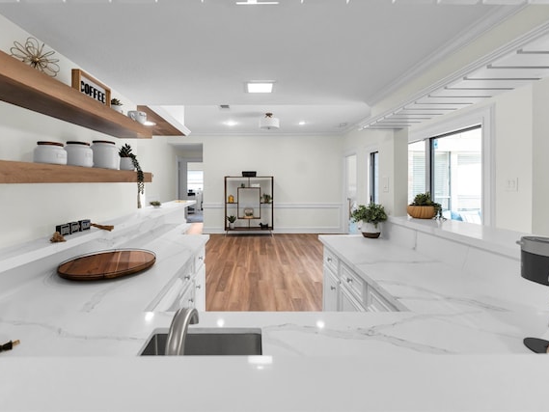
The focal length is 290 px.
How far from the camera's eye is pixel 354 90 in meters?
2.55

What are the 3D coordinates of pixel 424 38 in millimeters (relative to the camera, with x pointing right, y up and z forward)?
(856, 962, 1682)

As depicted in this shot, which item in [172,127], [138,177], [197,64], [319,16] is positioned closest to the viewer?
[319,16]

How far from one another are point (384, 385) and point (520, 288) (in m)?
1.43

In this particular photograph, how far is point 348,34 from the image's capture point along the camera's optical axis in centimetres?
160

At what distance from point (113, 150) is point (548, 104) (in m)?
3.27

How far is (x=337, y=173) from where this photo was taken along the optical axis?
736 centimetres

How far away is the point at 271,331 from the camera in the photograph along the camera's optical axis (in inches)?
37.3

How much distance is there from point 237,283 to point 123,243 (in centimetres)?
176

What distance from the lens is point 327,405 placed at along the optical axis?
0.32 metres

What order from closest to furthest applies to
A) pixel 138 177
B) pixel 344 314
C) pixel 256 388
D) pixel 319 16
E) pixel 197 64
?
pixel 256 388 < pixel 344 314 < pixel 319 16 < pixel 197 64 < pixel 138 177

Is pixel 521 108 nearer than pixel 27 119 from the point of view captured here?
No

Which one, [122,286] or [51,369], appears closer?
[51,369]

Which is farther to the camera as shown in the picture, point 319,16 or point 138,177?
point 138,177

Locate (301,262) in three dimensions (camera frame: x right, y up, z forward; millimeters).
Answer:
(437, -929, 4733)

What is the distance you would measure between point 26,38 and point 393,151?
8.87 feet

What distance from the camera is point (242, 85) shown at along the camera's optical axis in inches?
93.7

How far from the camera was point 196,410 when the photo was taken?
30cm

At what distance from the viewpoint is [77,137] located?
6.35ft

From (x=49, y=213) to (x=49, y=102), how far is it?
63cm

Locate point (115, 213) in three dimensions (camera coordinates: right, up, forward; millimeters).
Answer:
(-1370, -67, 2462)

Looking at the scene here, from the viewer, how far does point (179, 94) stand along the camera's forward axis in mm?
2570

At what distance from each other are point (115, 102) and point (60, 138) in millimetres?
524
